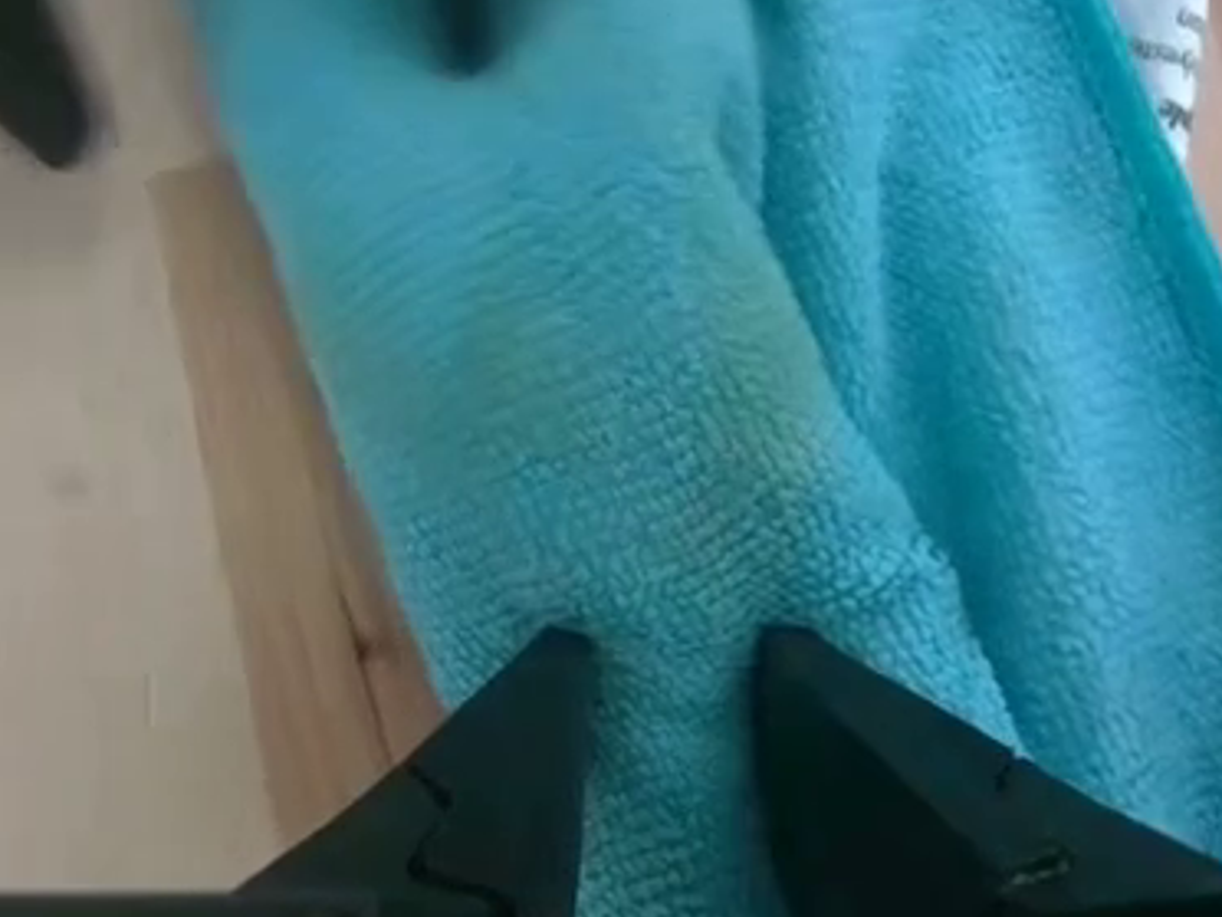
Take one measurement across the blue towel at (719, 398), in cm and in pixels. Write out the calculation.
True size ≈ 9.1 cm
Opposite edges: (378, 534), (1196, 209)
Size in pixels = sqrt((1196 - 378)^2 + (534 - 209)^2) = 880 px
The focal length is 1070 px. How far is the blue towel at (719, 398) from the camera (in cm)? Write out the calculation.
Distance = focal length * true size / size in pixels = 1070 * 9.1 / 880 = 11.1 cm
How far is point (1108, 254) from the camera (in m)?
0.112
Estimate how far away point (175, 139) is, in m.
0.118
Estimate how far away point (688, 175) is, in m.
0.103
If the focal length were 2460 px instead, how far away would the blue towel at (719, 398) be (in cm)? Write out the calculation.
Distance = focal length * true size / size in pixels = 2460 * 9.1 / 880 = 25.4 cm
